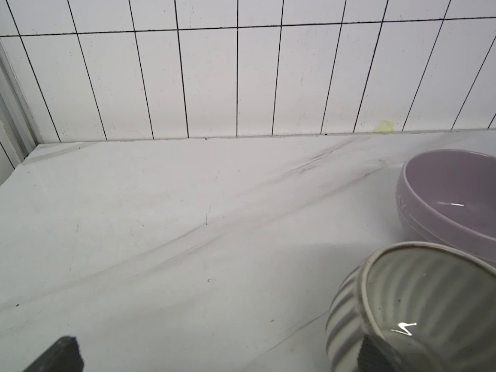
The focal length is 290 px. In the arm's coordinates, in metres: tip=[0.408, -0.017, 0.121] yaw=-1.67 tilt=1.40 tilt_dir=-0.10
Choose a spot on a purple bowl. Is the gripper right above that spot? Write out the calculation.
Purple bowl: pixel (474, 202)
Where the gripper would land: below the image
Error right in the image ≈ 0.237 m
Error up in the image ≈ 0.156 m
Image right, in the arm's axes = (cos(yaw), sin(yaw)) = (cos(-1.67), sin(-1.67)) = (-0.099, -0.995)
Image up, in the arm's axes = (-sin(yaw), cos(yaw)) = (0.995, -0.099)
Move = error right × image right + error up × image up = 0.237 × (-0.099, -0.995) + 0.156 × (0.995, -0.099) = (0.132, -0.251) m
Goal = tip + move = (0.408, -0.017) + (0.132, -0.251) = (0.540, -0.268) m
Distance to move = √(0.132² + (-0.251)²) = 0.284 m
Lined up (within 0.02 m)? 0.284 ≥ 0.02, so no
